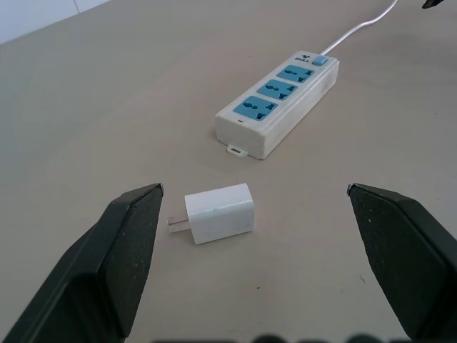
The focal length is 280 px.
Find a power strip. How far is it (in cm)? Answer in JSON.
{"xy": [278, 105], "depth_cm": 27.4}
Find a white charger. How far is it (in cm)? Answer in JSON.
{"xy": [217, 212], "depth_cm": 18.7}
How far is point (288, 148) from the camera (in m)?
0.278
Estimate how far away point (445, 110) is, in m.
0.306
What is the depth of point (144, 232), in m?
0.083
